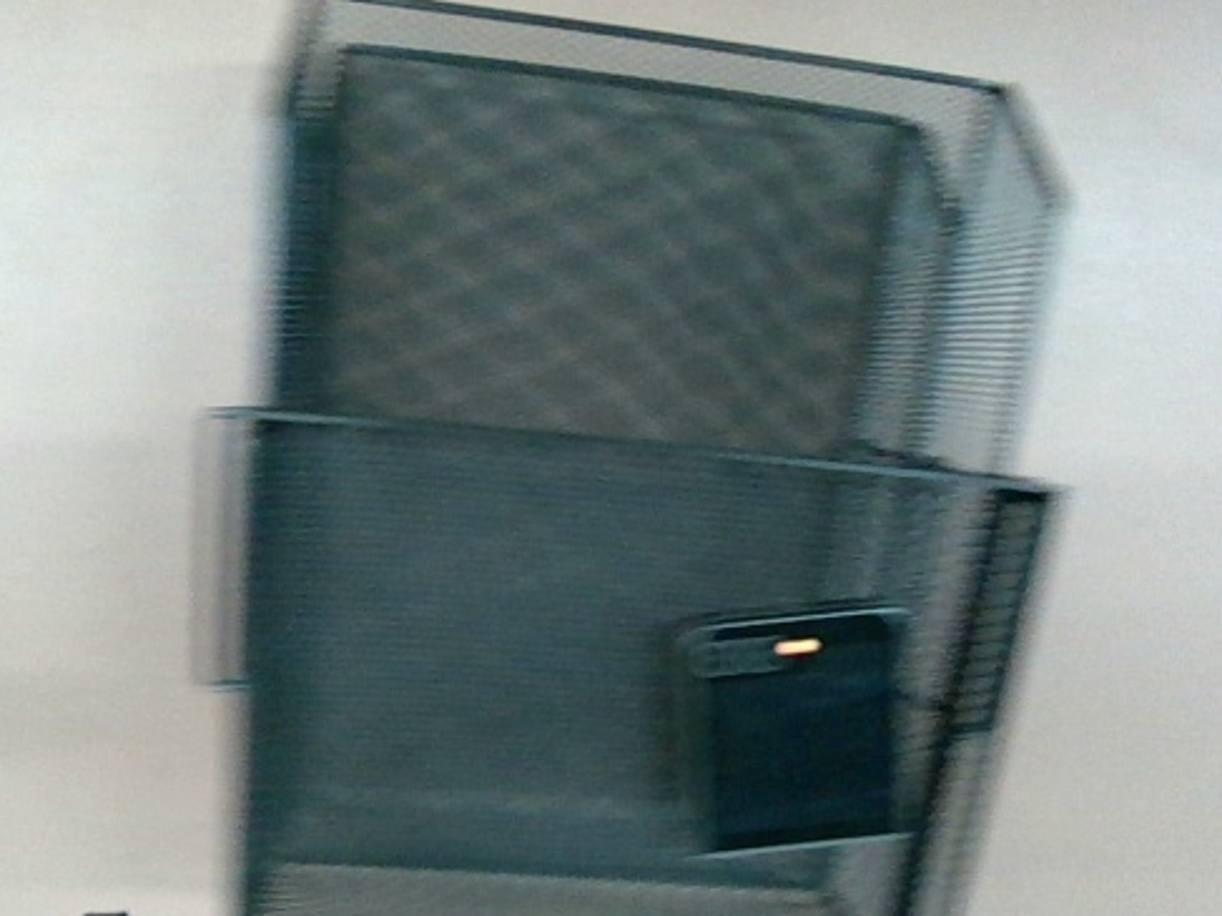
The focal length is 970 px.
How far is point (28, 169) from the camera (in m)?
0.39
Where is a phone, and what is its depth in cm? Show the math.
Location: (784, 698)
Edges: (681, 739), (891, 721)
Apparent span = sqrt((891 - 681)^2 + (739 - 721)^2) = 211 px
Real span: about 6.9 cm
Depth = focal length * real span / apparent span = 970 * 6.9 / 211 = 31.7 cm
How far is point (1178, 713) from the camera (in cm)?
48.2
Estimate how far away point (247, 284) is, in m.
0.41
